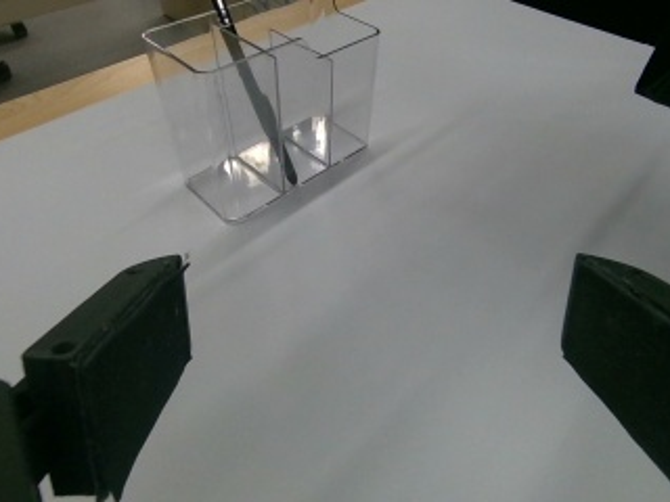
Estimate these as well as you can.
**Is the spot at pixel [635, 143] nearer the camera than the handle seen at [256, 99], or is it the reverse?
[A] the spot at pixel [635, 143] [B] the handle seen at [256, 99]**
B

**does the spot at pixel [210, 362] sit further than 6 in away from the lens
[A] Yes [B] No**
A

**What's the depth of the spot at pixel [480, 457] in this frame?
[A] 7.7 in [B] 4.2 in**
A

**Give me the depth of the spot at pixel [114, 237].
[A] 38.2 in [B] 20.4 in [C] 5.8 in [D] 10.9 in**
D

**Say whether the spot at pixel [279, 99] is located less than 22 in from the camera that shot this.
[A] Yes [B] No**
A

**Give the depth of the spot at pixel [331, 379] relative to the camera.
[A] 8.6 in [B] 18.9 in**
A

**In three-dimensional space, how far apart are the spot at pixel [331, 379] and the handle seen at [256, 99]?
[A] 5.8 in [B] 8.3 in**
A

**i need the depth for the spot at pixel [377, 425]
[A] 8.0 in [B] 11.3 in [C] 5.7 in [D] 4.1 in**
A

